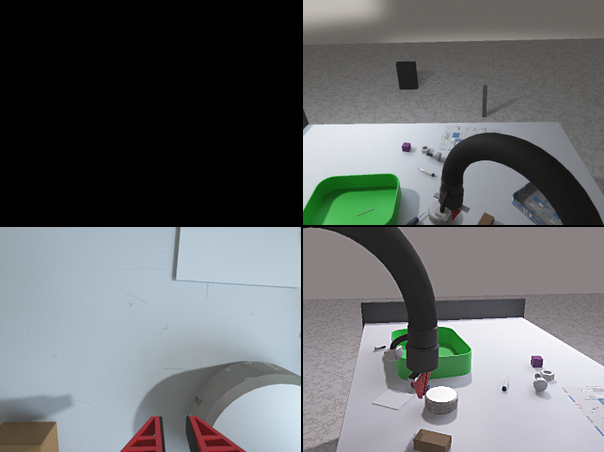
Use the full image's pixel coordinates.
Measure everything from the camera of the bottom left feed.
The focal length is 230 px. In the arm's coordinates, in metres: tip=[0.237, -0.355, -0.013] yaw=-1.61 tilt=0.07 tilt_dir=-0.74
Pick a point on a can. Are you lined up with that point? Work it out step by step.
Can: at (262, 414)
Spot straight below the gripper: (162, 381)
Error right in the picture ~ 0.052 m
Error up in the picture ~ -0.008 m
Picture right, in the arm's axes = (cos(yaw), sin(yaw)) = (cos(-1.61), sin(-1.61)) = (-0.039, -0.999)
Picture up, in the arm's axes = (-sin(yaw), cos(yaw)) = (0.999, -0.039)
Move = error right * picture right + error up * picture up = 0.052 * (-0.039, -0.999) + (-0.008) * (0.999, -0.039) = (-0.010, -0.052) m
New position = tip + move = (0.237, -0.355) + (-0.010, -0.052) = (0.227, -0.407) m
Distance to move = sqrt((-0.010)**2 + (-0.052)**2) = 0.053 m
Lined up (within 0.02 m)? 0.053 >= 0.02, so no
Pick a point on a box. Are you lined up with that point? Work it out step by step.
Box: at (22, 451)
Spot straight below the gripper: (162, 381)
Error right in the picture ~ -0.088 m
Error up in the picture ~ -0.032 m
Picture right, in the arm's axes = (cos(yaw), sin(yaw)) = (cos(-1.61), sin(-1.61)) = (-0.039, -0.999)
Picture up, in the arm's axes = (-sin(yaw), cos(yaw)) = (0.999, -0.039)
Move = error right * picture right + error up * picture up = -0.088 * (-0.039, -0.999) + (-0.032) * (0.999, -0.039) = (-0.029, 0.089) m
New position = tip + move = (0.237, -0.355) + (-0.029, 0.089) = (0.208, -0.266) m
Distance to move = sqrt((-0.029)**2 + 0.089**2) = 0.094 m
Lined up (within 0.02 m)? 0.094 >= 0.02, so no
